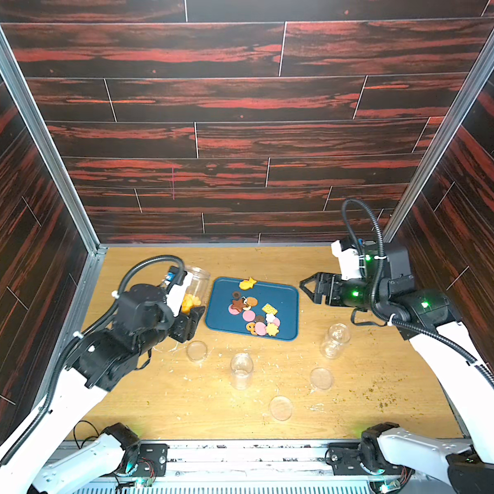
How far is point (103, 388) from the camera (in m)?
0.452
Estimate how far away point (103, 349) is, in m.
0.460
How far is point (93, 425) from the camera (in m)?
0.759
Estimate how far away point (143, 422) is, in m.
0.811
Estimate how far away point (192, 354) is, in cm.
93.0
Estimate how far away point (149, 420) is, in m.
0.818
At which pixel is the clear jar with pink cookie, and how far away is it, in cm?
(338, 332), 86.0 cm
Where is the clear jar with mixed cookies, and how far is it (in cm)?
(242, 369), 90.5 cm
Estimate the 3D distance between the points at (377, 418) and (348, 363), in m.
0.159
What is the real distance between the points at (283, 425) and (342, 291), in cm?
43.3
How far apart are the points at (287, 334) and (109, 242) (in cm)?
81.8
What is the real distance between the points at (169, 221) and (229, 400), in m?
0.682
